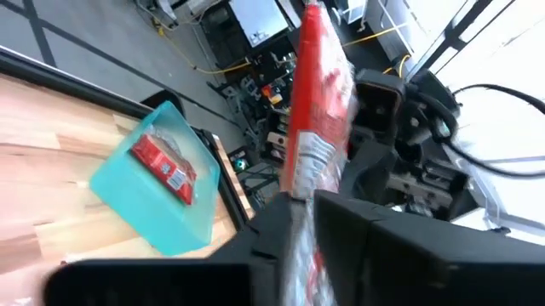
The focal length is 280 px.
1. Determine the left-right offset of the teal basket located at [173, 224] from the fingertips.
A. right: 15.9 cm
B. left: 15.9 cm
B
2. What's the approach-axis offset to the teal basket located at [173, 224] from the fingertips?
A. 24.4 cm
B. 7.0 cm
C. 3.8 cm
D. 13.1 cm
A
